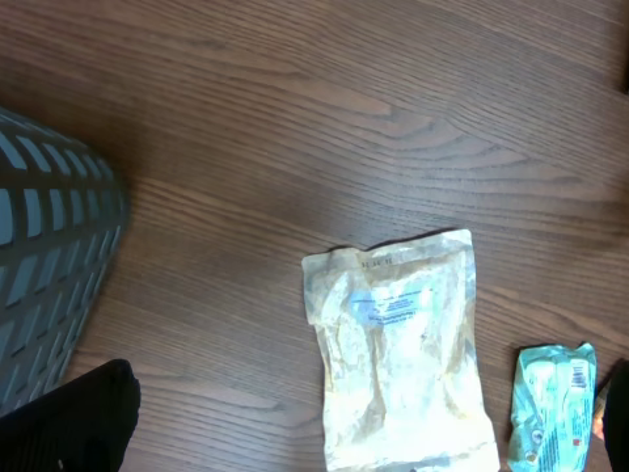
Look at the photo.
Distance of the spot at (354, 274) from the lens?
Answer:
14.0 inches
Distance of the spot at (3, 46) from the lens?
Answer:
14.2 inches
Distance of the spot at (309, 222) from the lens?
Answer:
14.7 inches
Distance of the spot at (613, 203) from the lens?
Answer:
14.4 inches
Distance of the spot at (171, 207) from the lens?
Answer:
14.7 inches
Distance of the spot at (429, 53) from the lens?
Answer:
13.9 inches
